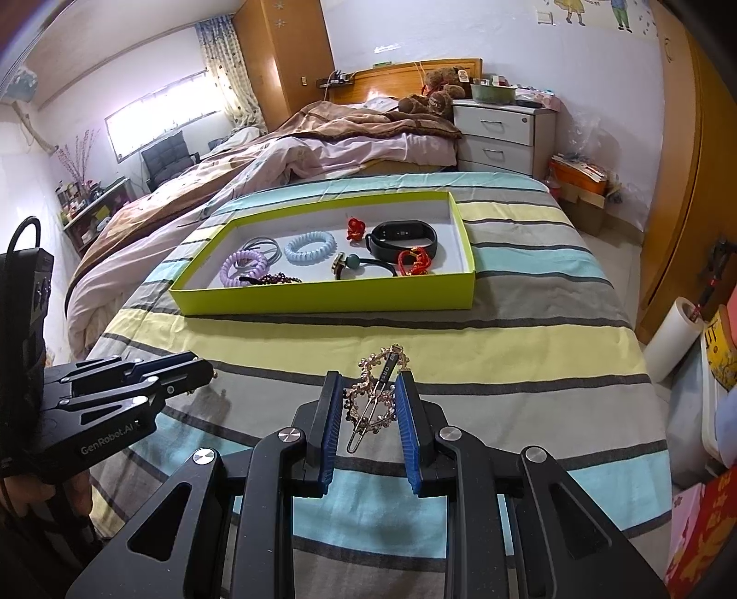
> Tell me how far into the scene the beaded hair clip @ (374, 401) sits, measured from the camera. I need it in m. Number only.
0.130
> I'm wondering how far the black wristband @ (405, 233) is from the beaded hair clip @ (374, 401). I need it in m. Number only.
0.187
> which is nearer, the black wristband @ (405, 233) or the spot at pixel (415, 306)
spot at pixel (415, 306)
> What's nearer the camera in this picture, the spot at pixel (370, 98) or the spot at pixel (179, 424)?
spot at pixel (179, 424)
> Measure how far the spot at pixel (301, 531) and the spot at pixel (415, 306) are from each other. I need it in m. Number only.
0.165
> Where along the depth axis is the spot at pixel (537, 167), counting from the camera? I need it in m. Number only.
0.979
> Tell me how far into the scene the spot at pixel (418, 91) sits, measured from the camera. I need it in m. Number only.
1.439
